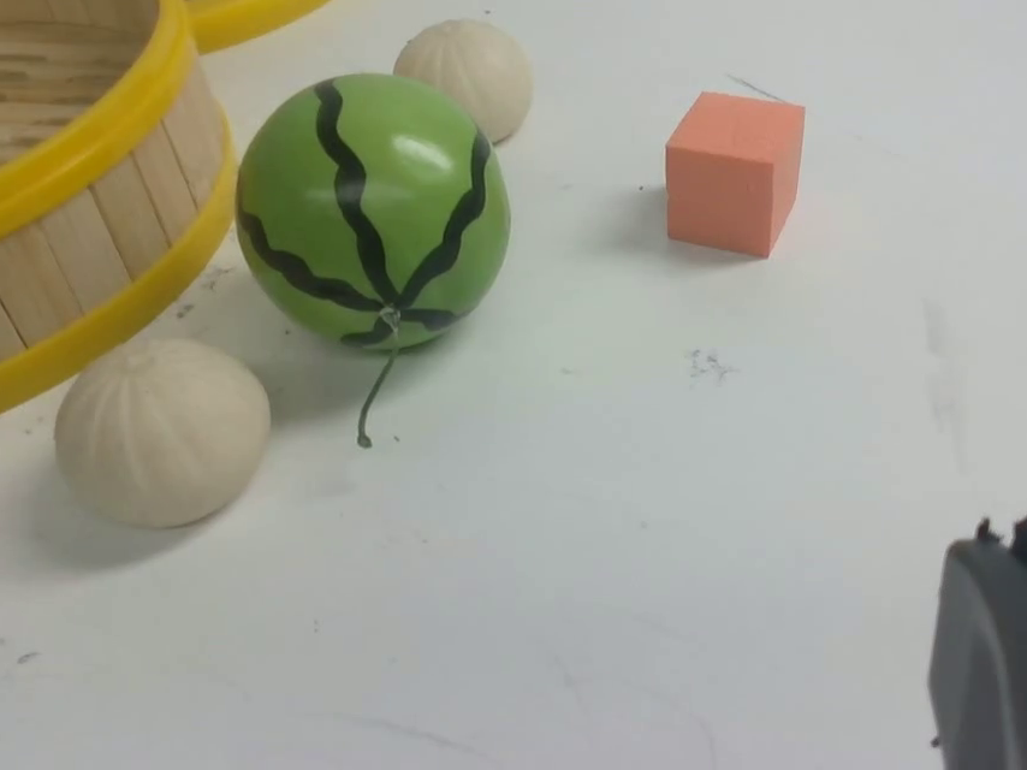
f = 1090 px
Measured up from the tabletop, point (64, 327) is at 1.6 cm.
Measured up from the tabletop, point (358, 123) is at 7.3 cm.
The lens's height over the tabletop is 21.1 cm.
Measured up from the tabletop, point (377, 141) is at 6.9 cm.
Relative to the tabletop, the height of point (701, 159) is 2.9 cm.
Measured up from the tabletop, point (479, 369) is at 0.0 cm.
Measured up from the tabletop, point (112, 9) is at 4.4 cm.
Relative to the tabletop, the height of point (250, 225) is 5.3 cm.
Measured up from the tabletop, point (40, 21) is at 3.5 cm.
